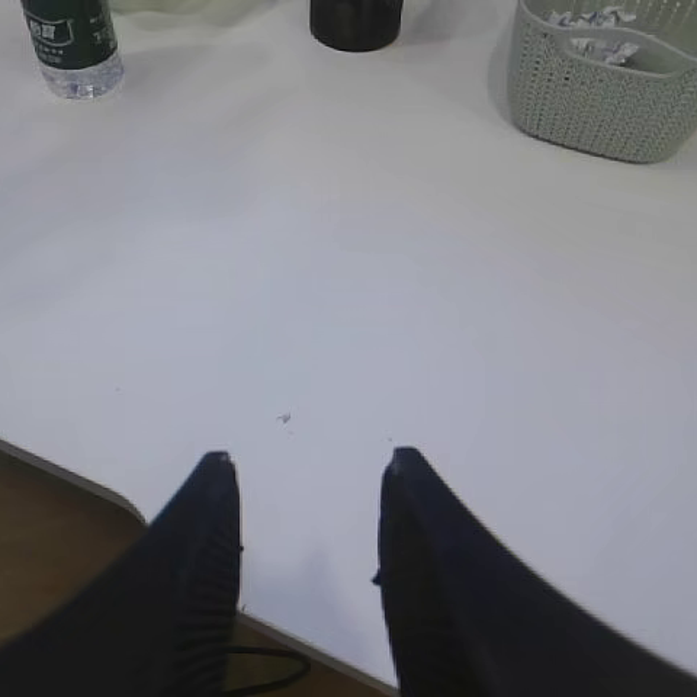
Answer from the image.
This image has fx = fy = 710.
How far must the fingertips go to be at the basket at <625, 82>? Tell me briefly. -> The straight-line distance between the gripper tips and the basket at <625, 82> is 43.5 cm.
